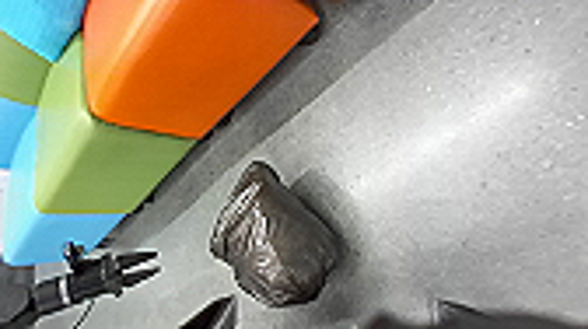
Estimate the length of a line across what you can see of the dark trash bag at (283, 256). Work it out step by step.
Physical size ~ 27.3 cm
Edge pixels: (232, 202), (316, 291)
Size in the image = sqrt((316 - 232)**2 + (291 - 202)**2) = 122 px
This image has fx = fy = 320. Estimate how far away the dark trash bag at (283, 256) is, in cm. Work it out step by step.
Distance = focal length * physical size / size in the image = 320 * 27.3 / 122 = 71.6 cm
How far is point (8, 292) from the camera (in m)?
0.528
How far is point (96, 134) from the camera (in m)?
0.892
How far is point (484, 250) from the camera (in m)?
0.602
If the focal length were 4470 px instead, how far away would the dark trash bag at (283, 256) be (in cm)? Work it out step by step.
Distance = focal length * physical size / size in the image = 4470 * 27.3 / 122 = 1000.3 cm
